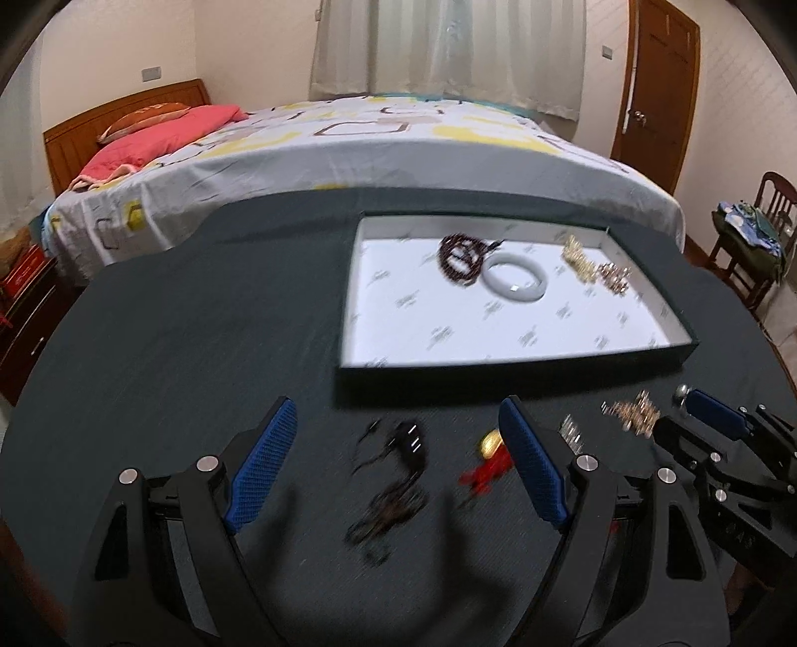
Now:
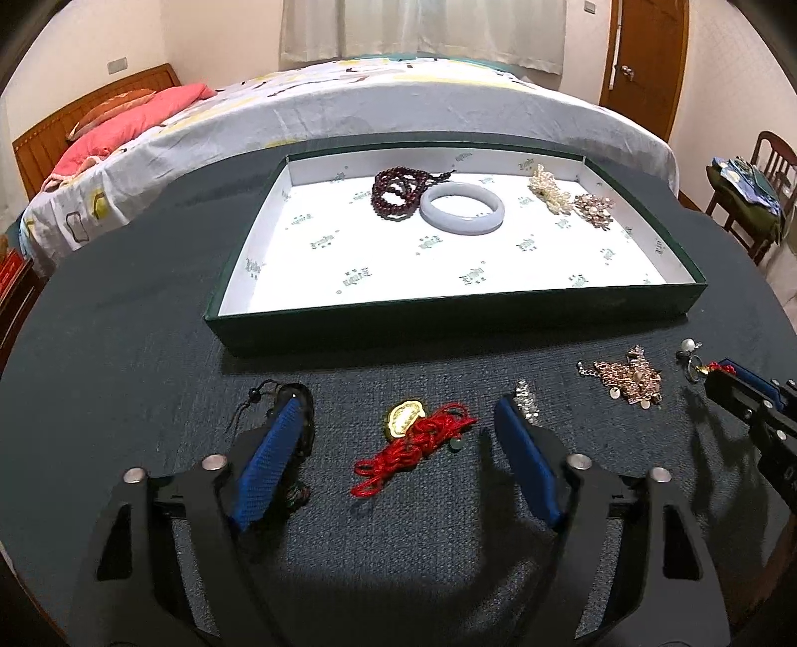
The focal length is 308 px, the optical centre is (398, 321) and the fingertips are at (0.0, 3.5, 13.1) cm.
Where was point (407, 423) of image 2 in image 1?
[494, 448]
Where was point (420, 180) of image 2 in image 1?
[478, 247]
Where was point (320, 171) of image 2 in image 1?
[389, 229]
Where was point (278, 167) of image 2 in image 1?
[356, 224]
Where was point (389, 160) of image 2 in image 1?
[449, 226]
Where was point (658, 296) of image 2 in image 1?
[661, 355]
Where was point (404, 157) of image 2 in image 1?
[462, 224]
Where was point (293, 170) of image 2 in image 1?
[366, 225]
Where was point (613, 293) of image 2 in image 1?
[629, 355]
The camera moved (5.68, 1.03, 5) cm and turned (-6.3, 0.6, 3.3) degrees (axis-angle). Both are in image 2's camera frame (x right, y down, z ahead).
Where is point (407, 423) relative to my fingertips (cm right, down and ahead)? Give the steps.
Match in image 1: (494, 448)
Lens distortion: too large to triangulate
Estimated depth ≈ 12.6 cm
Right of the camera = (x - centre x) · depth / focal length = (407 - 398) · 12.6 / 308 = 0.4 cm
Down from the camera = (y - centre y) · depth / focal length = (423 - 321) · 12.6 / 308 = 4.2 cm
From the fingertips = (right, down, depth) - fingertips = (0.4, 4.2, 12.6) - (0.0, 3.5, 13.1) = (0.4, 0.7, -0.5) cm
Between the fingers? yes
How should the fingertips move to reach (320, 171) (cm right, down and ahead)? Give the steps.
Match in image 1: (389, 229)
Lens distortion: too large to triangulate
Estimated depth ≈ 27.3 cm
Right of the camera ≈ -7.8 cm
Down from the camera ≈ -14.9 cm
From the fingertips = (right, down, depth) - fingertips = (-7.8, -14.9, 27.3) - (0.0, 3.5, 13.1) = (-7.8, -18.4, 14.2) cm
Between the fingers? no
